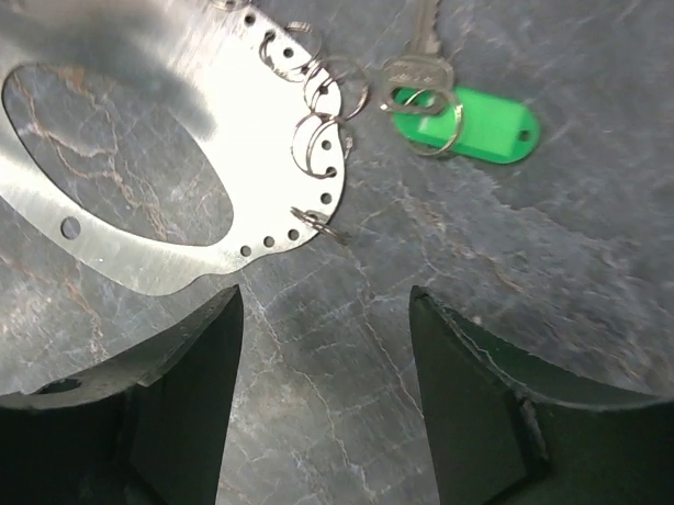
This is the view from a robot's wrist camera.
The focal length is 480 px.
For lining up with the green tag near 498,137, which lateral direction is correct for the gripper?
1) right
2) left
1)

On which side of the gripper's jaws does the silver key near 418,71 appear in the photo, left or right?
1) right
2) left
1)

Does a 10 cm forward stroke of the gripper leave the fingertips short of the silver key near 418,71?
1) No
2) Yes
1)

